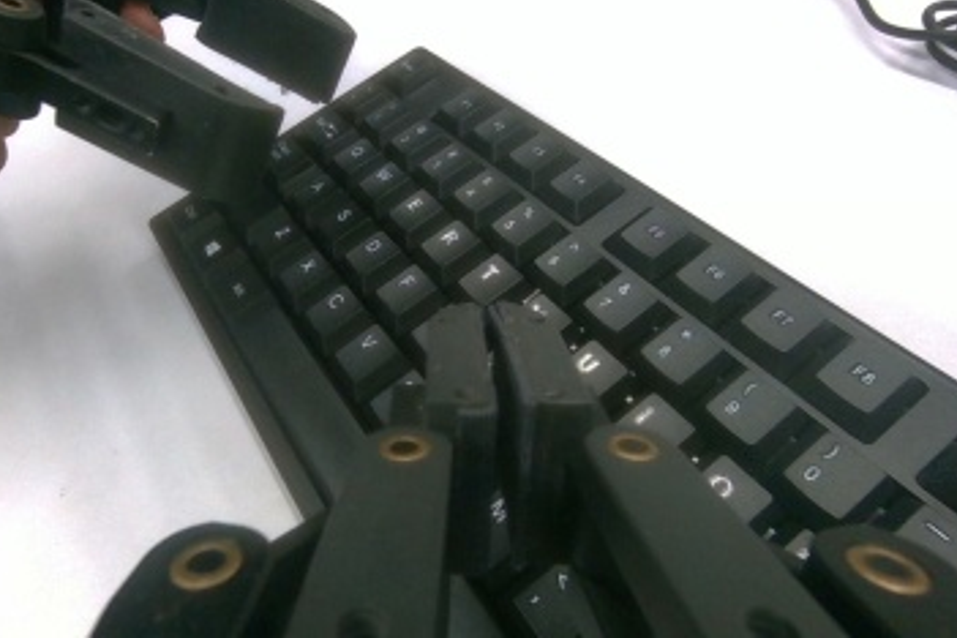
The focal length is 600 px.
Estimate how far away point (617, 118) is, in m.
0.22
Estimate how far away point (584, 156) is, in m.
0.18
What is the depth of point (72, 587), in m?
0.16
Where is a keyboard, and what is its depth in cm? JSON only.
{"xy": [432, 205], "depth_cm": 18.2}
